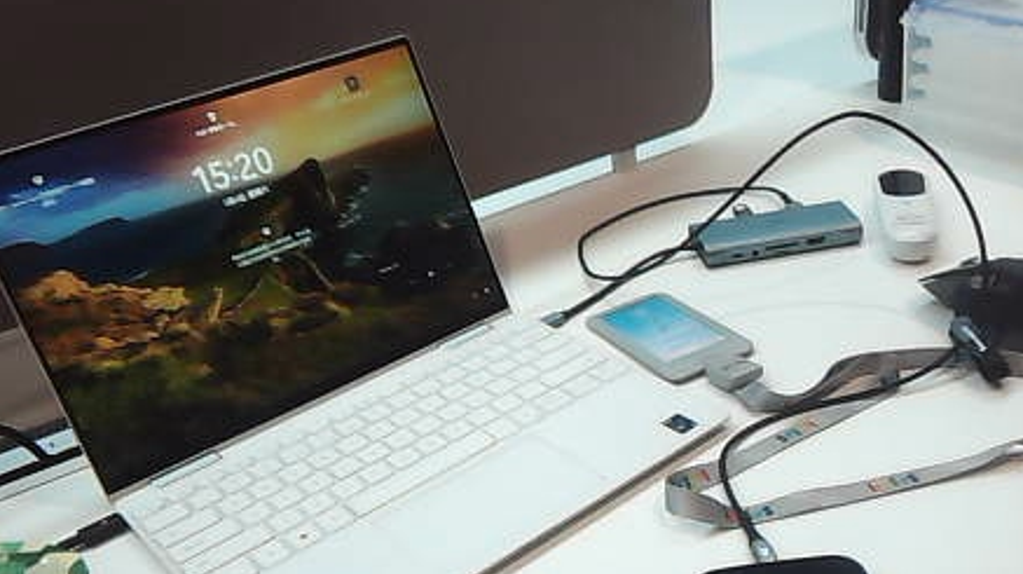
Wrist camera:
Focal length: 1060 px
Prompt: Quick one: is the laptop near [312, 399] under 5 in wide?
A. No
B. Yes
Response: A. No

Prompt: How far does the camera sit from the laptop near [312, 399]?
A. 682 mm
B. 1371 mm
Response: A. 682 mm

